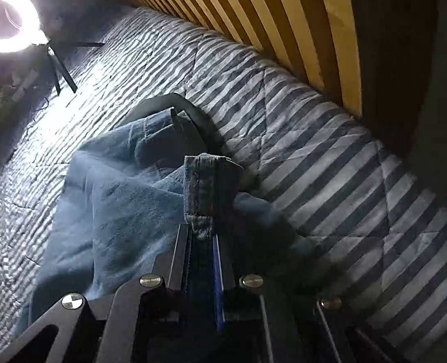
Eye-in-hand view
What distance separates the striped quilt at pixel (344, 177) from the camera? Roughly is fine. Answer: 185 millimeters
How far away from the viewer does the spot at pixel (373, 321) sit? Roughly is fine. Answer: 128 millimeters
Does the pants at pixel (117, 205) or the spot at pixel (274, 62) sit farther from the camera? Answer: the spot at pixel (274, 62)
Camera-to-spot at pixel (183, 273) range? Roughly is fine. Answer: 84 millimeters
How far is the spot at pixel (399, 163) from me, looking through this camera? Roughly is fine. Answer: 165 millimeters
